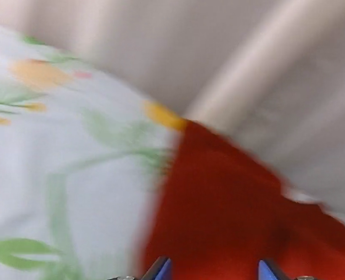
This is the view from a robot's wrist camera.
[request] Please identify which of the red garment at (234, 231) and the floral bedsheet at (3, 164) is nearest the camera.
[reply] The floral bedsheet.
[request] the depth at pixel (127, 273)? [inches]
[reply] 8.7 inches.
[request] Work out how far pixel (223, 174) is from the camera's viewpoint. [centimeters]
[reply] 34.6 centimeters.
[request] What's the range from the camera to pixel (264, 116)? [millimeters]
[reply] 422 millimeters.
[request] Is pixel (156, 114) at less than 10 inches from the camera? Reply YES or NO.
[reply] NO.
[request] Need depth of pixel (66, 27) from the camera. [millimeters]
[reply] 398 millimeters.
